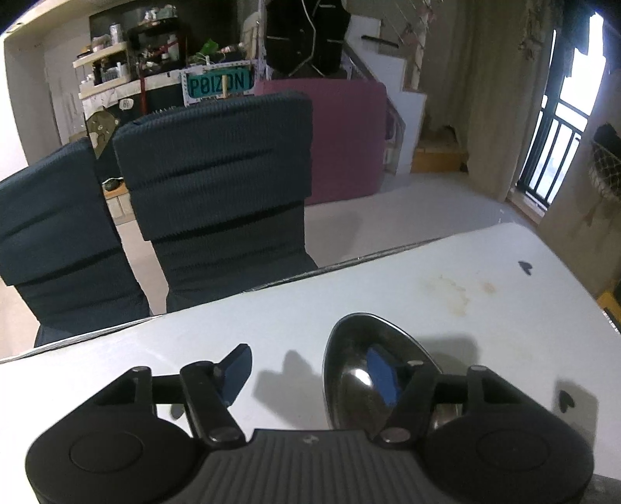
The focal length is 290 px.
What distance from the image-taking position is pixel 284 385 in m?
0.213

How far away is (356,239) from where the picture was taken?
59.38 inches

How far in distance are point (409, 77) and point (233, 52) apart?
1167 millimetres

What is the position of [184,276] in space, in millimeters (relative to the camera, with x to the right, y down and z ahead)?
(-302, -19, 651)

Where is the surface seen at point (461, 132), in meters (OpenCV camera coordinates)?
(1.442, -1.442, 2.200)

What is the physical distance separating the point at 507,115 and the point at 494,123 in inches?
6.55

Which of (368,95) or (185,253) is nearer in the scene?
(185,253)

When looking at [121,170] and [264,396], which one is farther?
[121,170]

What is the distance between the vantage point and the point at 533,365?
22.1 centimetres

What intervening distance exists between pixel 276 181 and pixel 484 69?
247.3 centimetres

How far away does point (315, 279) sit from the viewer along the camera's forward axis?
286 millimetres

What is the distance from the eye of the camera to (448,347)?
238mm

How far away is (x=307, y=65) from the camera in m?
1.244

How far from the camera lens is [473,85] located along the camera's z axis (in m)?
1.806

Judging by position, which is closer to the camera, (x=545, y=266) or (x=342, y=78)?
(x=545, y=266)

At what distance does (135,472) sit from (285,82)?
1555mm

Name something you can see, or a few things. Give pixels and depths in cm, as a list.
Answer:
- white bench [446, 278]: 29.6 cm

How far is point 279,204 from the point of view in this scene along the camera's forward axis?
63.4 cm
